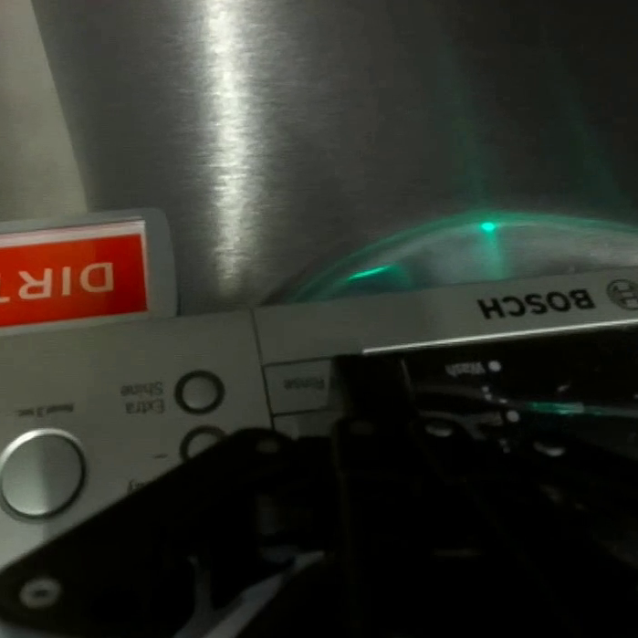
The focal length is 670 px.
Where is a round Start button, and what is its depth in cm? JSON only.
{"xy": [40, 475], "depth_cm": 16.7}
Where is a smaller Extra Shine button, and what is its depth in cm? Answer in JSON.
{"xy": [198, 393], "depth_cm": 17.8}
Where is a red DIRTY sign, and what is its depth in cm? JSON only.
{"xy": [17, 285], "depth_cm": 21.2}
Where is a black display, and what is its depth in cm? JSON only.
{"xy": [607, 393], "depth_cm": 18.1}
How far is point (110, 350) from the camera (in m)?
0.186
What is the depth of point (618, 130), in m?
0.276
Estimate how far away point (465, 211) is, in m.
0.245
